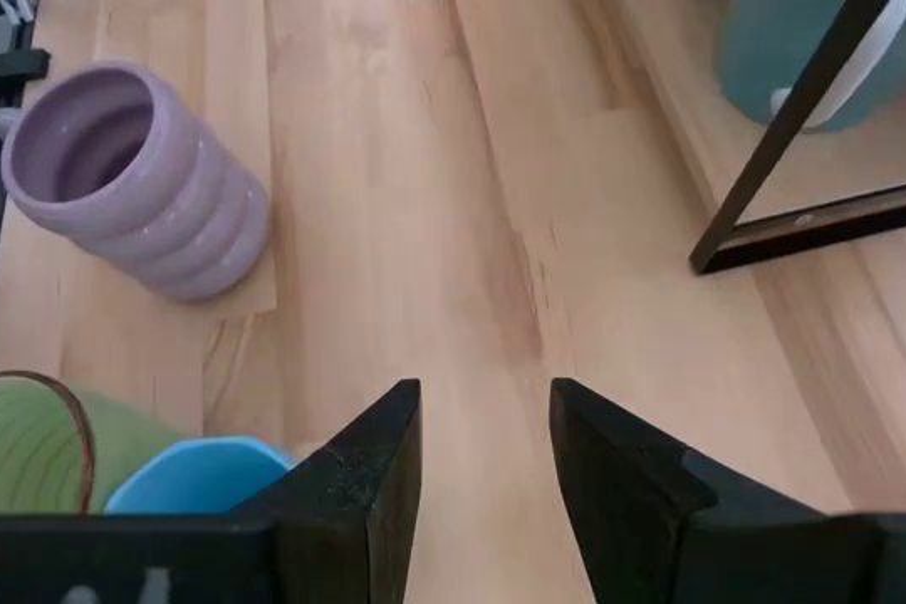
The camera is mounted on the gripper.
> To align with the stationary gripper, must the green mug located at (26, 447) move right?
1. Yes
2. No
1.
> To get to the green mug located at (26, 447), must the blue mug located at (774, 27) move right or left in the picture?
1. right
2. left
2.
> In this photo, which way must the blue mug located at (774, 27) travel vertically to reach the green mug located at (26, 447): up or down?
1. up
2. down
2.
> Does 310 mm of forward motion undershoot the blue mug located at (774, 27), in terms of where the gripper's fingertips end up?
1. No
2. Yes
1.
